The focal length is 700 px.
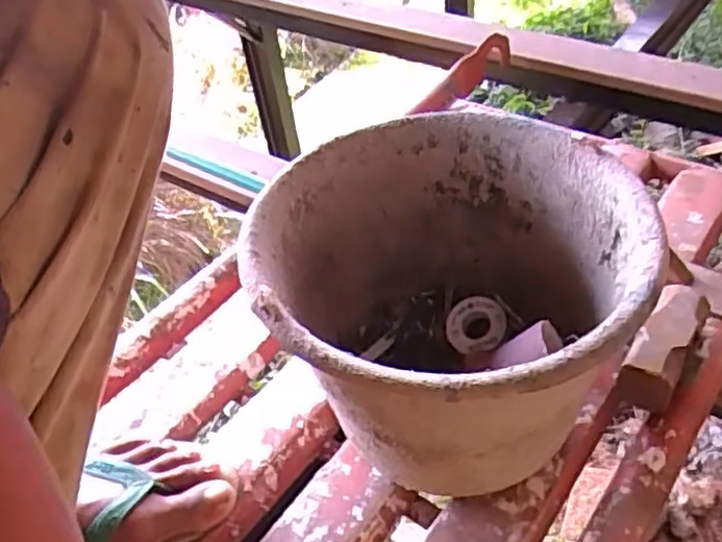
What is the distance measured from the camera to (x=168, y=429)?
0.628 meters

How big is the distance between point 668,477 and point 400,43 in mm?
1001

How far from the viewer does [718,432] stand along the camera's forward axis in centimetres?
166.2

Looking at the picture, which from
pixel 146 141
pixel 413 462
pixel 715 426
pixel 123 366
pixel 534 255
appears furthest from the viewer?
pixel 715 426

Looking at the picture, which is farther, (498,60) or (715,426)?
(715,426)

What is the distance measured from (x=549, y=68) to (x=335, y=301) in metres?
0.780

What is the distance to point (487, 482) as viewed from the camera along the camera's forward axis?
509mm

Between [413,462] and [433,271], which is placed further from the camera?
[433,271]

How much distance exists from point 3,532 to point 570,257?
42.9 centimetres

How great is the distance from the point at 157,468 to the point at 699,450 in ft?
4.783

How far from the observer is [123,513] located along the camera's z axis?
0.508 metres

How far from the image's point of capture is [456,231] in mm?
634

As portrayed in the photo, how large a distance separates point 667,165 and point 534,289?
36.4 cm

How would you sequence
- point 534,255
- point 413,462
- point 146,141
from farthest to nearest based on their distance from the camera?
point 534,255
point 413,462
point 146,141

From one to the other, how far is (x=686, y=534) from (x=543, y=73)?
1.027 meters

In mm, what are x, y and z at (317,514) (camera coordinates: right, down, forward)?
(-34, 188, 542)

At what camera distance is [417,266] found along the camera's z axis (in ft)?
2.108

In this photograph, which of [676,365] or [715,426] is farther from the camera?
[715,426]

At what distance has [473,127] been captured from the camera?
570 millimetres

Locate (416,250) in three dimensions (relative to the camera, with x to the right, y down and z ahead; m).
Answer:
(0.051, -0.019, 0.641)

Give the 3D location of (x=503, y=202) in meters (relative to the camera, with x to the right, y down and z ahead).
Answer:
(0.124, -0.059, 0.604)

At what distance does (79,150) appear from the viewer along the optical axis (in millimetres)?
307

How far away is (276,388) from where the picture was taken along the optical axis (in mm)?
643
